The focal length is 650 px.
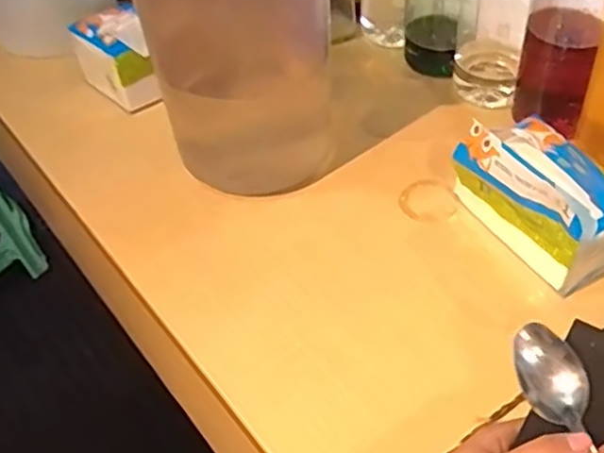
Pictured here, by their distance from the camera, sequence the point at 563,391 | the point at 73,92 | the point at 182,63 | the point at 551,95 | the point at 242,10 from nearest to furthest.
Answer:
the point at 563,391 < the point at 242,10 < the point at 182,63 < the point at 551,95 < the point at 73,92

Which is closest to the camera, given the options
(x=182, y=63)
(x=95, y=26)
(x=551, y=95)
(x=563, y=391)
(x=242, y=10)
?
(x=563, y=391)

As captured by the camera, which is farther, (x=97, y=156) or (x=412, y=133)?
(x=97, y=156)

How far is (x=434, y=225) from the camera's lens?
0.580 m

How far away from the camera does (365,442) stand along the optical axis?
17.93 inches

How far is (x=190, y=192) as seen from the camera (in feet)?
2.065

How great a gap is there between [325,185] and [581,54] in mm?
285

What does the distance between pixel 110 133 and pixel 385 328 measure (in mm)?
413

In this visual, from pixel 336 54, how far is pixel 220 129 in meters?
0.223

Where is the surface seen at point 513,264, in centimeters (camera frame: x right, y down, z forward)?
(18.5, 3.4, 54.2)

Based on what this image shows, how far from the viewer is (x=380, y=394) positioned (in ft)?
1.572

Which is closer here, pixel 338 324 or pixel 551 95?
pixel 338 324

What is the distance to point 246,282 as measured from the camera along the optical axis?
0.567m

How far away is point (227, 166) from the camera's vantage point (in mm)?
655

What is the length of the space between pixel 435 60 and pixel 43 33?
495 mm

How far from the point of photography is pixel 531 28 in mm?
608

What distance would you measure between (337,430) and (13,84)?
60.8cm

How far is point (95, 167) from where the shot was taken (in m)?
0.767

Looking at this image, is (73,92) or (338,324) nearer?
(338,324)

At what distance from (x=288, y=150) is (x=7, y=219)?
1.407 metres

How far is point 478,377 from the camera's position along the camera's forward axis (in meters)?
0.466

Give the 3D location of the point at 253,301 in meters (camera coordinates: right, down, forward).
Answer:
(-0.037, 0.062, 0.555)

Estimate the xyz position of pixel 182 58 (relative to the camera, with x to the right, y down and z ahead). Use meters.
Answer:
(-0.098, -0.144, 0.587)
